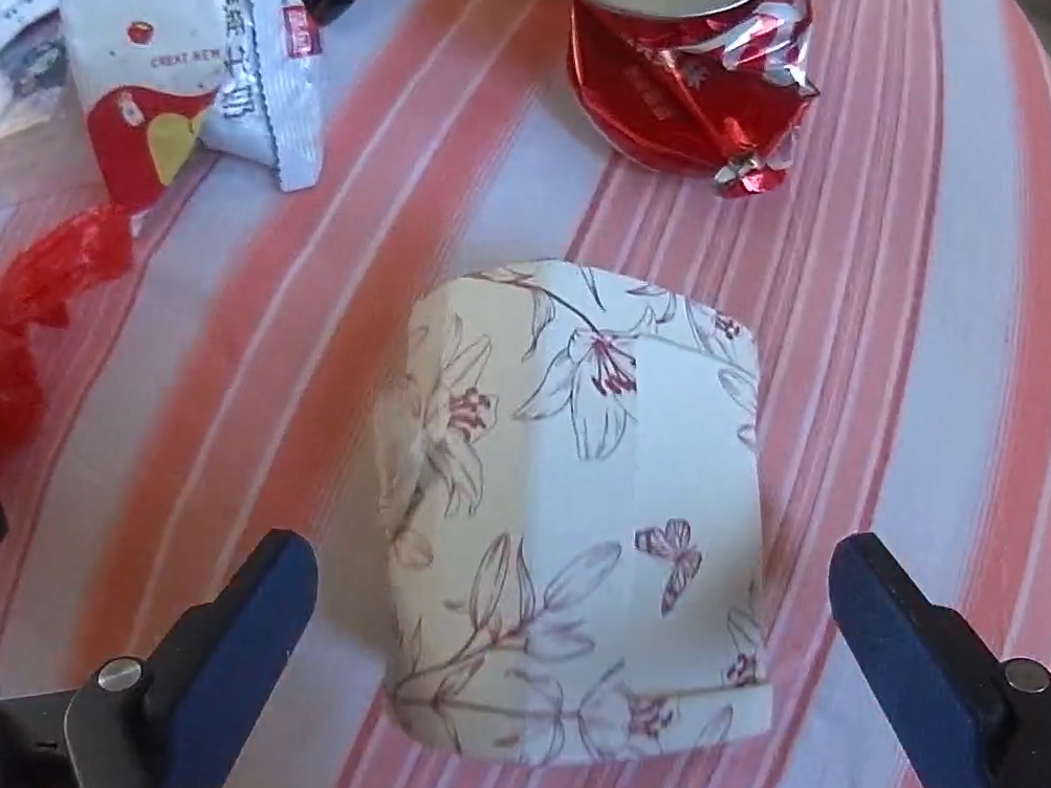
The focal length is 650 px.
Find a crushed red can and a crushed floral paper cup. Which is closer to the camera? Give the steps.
Crushed red can: at (693, 11), depth ~ 11.9 cm
Crushed floral paper cup: at (565, 432), depth ~ 9.8 cm
Compare the depths: 9.8 < 11.9
Closer: crushed floral paper cup
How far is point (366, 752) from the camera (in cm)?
11.2
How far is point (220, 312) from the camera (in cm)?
14.5
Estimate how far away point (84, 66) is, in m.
0.12
